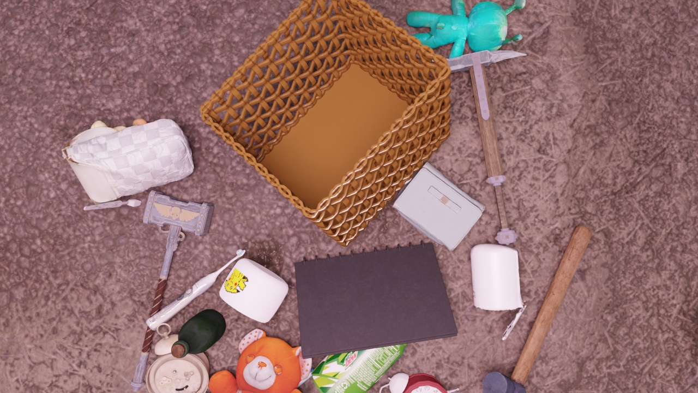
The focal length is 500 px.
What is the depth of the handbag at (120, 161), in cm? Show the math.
Endpoints: (73, 171), (187, 139)
Physical size ≈ 18.7 cm
Size in the image = √((187 − 73)² + (171 − 139)²) = 118 px
Depth = focal length × physical size ÷ size in the image = 500 × 18.7 ÷ 118 = 79.2 cm
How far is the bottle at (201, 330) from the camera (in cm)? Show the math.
Endpoints: (172, 354), (222, 315)
Physical size ≈ 9.5 cm
Size in the image = √((222 − 172)² + (354 − 315)²) = 63 px
Depth = focal length × physical size ÷ size in the image = 500 × 9.5 ÷ 63 = 75.4 cm
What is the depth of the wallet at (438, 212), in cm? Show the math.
Endpoints: (406, 184), (468, 232)
Physical size ≈ 13.0 cm
Size in the image = √((468 − 406)² + (232 − 184)²) = 78 px
Depth = focal length × physical size ÷ size in the image = 500 × 13.0 ÷ 78 = 83.3 cm
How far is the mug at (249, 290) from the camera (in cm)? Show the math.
Endpoints: (228, 275), (279, 307)
Physical size ≈ 9.6 cm
Size in the image = √((279 − 228)² + (307 − 275)²) = 60 px
Depth = focal length × physical size ÷ size in the image = 500 × 9.6 ÷ 60 = 80.0 cm
